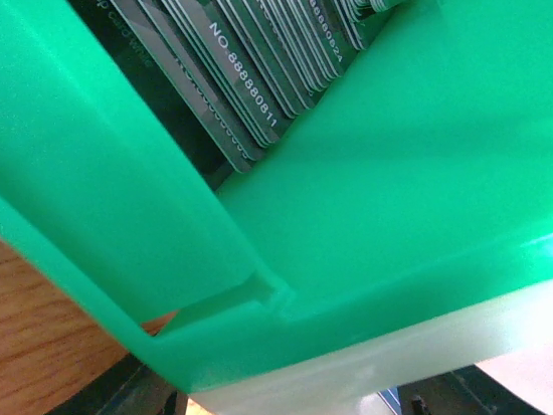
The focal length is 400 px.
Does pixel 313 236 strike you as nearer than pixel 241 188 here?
Yes

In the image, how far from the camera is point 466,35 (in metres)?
0.082

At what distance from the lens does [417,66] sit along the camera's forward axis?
84mm

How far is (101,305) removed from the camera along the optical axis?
0.172 ft

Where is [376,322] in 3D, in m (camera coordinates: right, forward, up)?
(0.013, 0.049, -0.014)

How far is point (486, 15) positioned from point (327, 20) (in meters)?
0.037

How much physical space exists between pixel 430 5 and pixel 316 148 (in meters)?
0.064

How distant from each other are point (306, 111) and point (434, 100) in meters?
0.037

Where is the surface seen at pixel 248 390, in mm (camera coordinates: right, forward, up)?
(-4, 60, -28)

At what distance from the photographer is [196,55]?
3.25 inches

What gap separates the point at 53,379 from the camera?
0.258 ft

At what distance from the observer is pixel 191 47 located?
0.082 m

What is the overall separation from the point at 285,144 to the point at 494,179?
5.2cm

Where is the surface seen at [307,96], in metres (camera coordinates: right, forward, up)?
(0.008, 0.100, 0.028)

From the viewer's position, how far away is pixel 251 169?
91 millimetres

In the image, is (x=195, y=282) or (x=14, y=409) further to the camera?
(x=14, y=409)

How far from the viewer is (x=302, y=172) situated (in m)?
0.076

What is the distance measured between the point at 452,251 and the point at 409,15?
3.72 inches

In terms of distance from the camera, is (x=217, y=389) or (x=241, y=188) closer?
(x=217, y=389)

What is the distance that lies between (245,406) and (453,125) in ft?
0.182

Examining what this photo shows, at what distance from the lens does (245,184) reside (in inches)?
3.40
